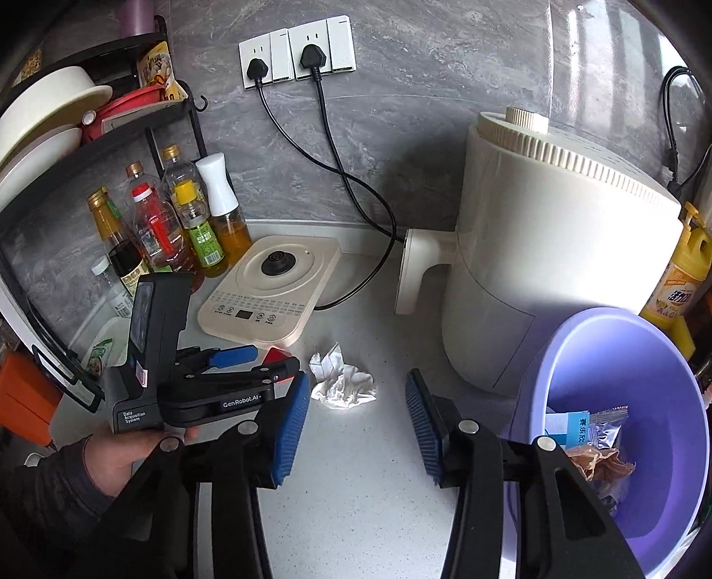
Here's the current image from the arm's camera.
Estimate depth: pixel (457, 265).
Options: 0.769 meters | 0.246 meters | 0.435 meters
0.246 meters
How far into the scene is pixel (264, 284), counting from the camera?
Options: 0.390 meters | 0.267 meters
0.390 meters
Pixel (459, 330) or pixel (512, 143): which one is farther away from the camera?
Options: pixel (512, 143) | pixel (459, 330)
pixel (459, 330)
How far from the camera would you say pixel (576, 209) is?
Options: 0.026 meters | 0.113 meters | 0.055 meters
0.113 meters
